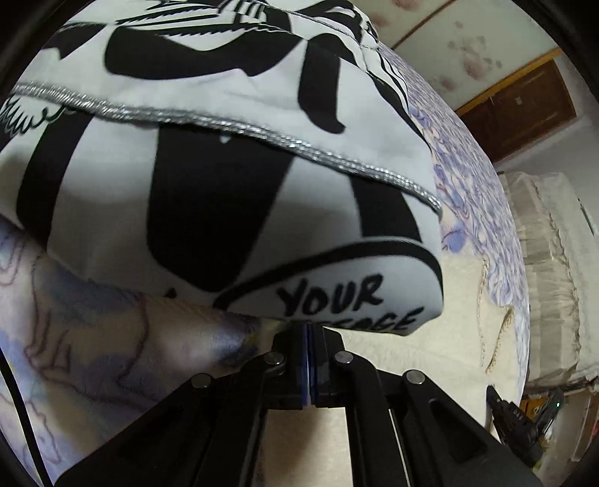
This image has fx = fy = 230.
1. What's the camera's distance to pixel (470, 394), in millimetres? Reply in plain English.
The camera is separated from pixel (470, 394) by 173 millimetres.
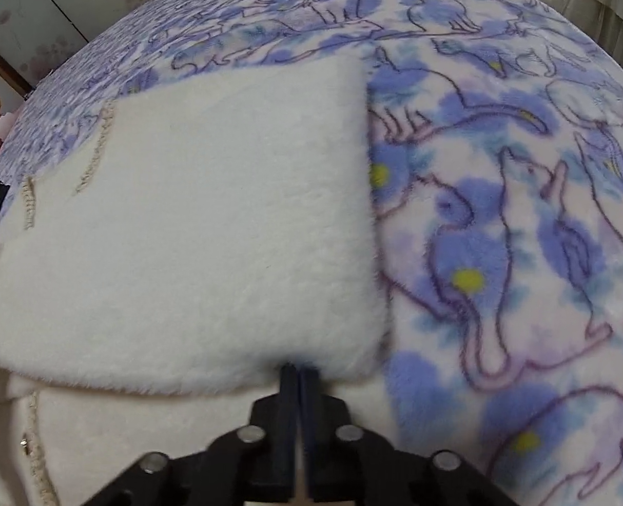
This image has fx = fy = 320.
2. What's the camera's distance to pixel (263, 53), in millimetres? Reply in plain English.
The camera is separated from pixel (263, 53) by 258 millimetres.
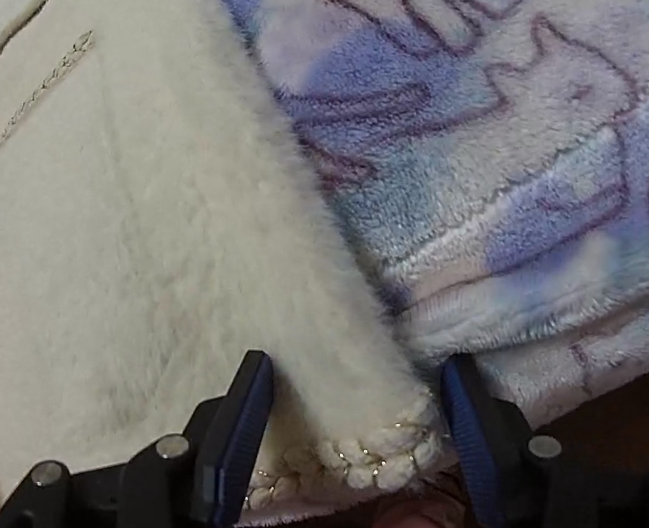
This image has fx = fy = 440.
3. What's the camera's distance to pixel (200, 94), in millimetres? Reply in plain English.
The camera is separated from pixel (200, 94) by 141 millimetres.
